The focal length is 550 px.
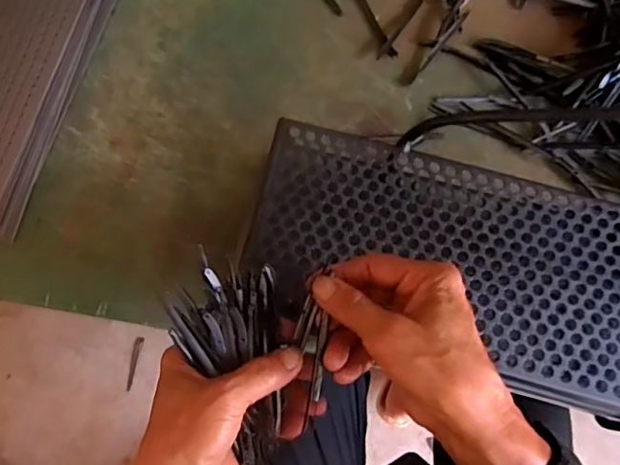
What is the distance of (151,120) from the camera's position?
481mm

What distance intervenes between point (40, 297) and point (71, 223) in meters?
0.07

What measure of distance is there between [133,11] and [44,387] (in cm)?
72.5

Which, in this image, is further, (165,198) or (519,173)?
(519,173)

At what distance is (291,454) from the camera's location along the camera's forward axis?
1.529 ft

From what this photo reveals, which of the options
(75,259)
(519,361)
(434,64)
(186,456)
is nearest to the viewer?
(186,456)

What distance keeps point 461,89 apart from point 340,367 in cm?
31.8

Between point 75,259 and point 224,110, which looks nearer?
point 75,259

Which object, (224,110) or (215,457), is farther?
(224,110)

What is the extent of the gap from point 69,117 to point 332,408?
353 millimetres

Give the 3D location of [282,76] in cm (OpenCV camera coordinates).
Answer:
(-2.7, -14.5, 50.7)

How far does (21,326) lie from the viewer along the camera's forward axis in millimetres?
964

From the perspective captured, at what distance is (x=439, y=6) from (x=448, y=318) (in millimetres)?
370

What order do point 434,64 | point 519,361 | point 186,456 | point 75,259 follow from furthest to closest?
point 434,64
point 519,361
point 75,259
point 186,456

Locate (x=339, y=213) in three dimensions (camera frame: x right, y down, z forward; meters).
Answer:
(0.020, -0.014, 0.395)

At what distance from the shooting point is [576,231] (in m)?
0.51

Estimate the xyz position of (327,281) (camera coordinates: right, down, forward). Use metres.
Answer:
(0.009, 0.028, 0.317)

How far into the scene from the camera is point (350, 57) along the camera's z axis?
1.707 ft

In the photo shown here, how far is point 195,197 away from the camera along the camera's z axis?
0.47 meters

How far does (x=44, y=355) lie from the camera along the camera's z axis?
95.3 centimetres

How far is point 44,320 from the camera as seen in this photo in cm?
97.5

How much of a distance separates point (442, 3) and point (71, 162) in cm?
38.1

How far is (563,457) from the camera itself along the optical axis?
27.6cm
